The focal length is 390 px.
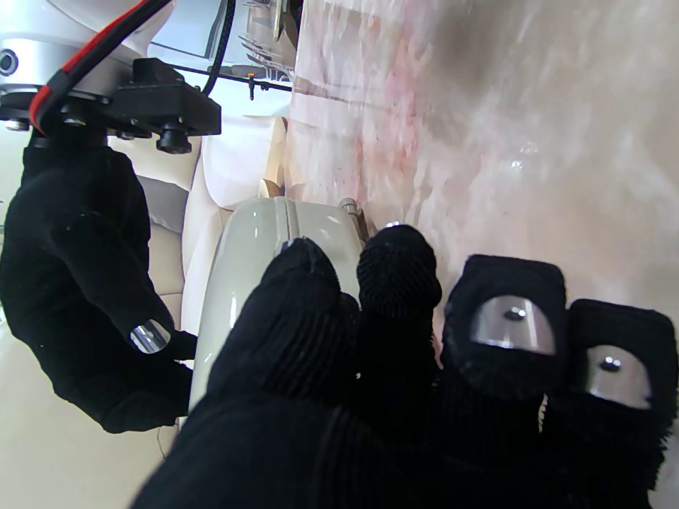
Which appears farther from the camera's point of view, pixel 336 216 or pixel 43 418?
pixel 43 418

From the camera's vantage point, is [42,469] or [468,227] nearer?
[468,227]

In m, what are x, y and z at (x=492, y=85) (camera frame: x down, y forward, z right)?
(-0.073, 0.164, 0.067)

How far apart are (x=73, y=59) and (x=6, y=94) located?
3.9cm

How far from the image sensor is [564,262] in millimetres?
123

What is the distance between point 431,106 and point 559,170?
108mm

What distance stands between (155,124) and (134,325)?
10.4 cm

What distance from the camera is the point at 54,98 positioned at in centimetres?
18.9

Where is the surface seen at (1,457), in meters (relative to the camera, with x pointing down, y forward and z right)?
(0.214, 0.423, -0.355)

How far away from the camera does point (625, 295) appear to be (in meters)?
0.102

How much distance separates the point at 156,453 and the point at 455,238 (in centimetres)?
47.9

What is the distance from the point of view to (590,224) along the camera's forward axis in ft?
0.375

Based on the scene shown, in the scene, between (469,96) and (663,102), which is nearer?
(663,102)

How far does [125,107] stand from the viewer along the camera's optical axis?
0.659ft

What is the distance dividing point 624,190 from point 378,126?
0.701ft

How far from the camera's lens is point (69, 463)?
1.448ft

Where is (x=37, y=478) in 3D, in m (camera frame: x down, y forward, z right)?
(0.237, 0.421, -0.318)

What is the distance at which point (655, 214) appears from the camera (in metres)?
0.096

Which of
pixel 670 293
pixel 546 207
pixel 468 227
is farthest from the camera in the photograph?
pixel 468 227

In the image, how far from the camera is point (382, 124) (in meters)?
0.286

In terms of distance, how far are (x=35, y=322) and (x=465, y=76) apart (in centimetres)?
24.1

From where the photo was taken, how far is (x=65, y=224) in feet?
0.582

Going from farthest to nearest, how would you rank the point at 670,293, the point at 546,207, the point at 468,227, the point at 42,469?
the point at 42,469, the point at 468,227, the point at 546,207, the point at 670,293
